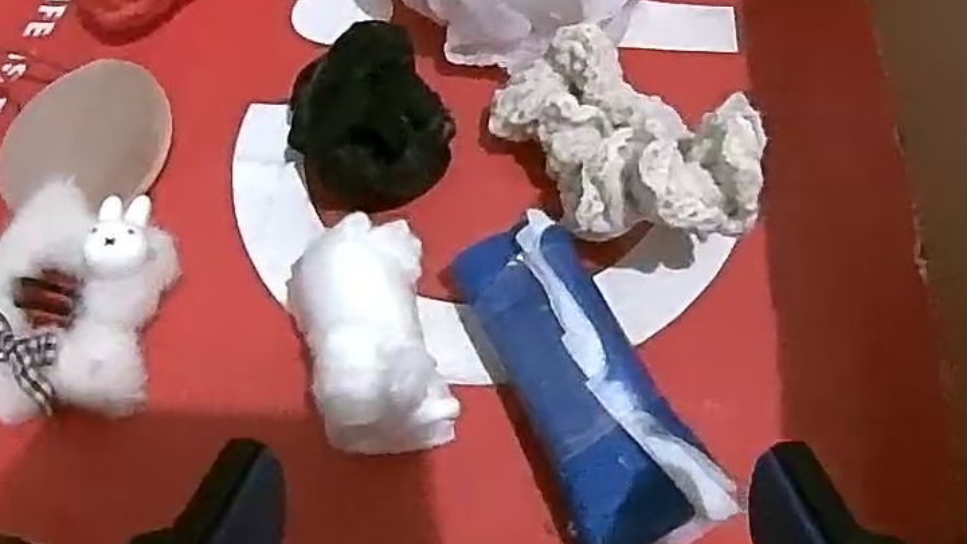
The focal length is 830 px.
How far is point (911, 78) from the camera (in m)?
0.169
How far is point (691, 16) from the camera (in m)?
0.242
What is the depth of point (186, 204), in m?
0.207
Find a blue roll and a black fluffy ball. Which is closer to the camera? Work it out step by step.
Blue roll: pixel (641, 489), depth ≈ 14.8 cm
Black fluffy ball: pixel (365, 120), depth ≈ 18.6 cm
Depths: 14.8 < 18.6
Closer: blue roll
